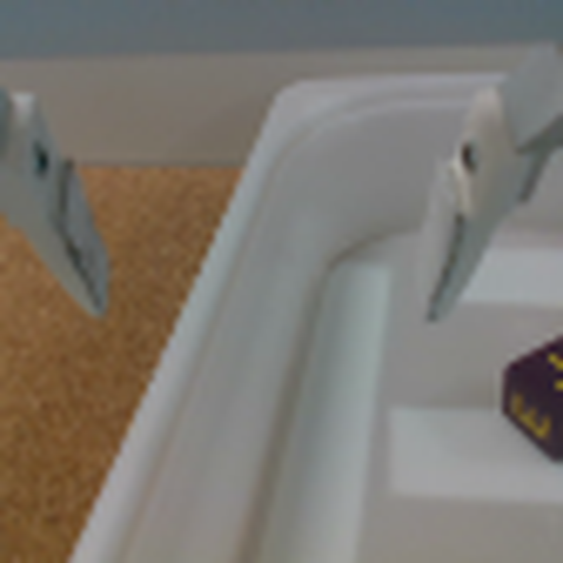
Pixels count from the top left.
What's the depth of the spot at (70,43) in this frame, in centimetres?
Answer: The depth of the spot at (70,43) is 53.9cm.
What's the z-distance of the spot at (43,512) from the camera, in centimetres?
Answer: Along the camera's viewing axis, the spot at (43,512) is 34.3cm out.
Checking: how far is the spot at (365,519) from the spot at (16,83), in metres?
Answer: Taking depth into account, the spot at (365,519) and the spot at (16,83) are 0.449m apart.
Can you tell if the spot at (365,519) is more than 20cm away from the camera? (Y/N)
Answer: Y
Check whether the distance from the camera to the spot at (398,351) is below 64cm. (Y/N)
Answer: Y
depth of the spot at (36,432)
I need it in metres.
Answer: From the viewpoint of this photo, the spot at (36,432) is 0.382m away.
